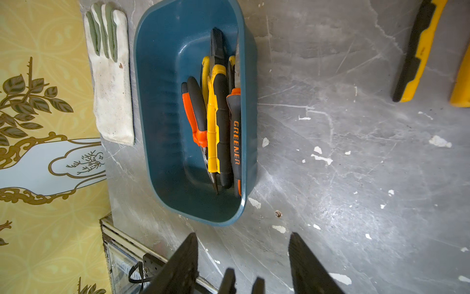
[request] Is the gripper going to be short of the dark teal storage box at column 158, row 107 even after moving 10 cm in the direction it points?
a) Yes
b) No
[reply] a
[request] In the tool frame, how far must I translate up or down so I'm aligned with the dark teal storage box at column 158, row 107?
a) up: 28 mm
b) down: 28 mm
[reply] a
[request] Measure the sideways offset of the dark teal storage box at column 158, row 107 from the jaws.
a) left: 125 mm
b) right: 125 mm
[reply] a
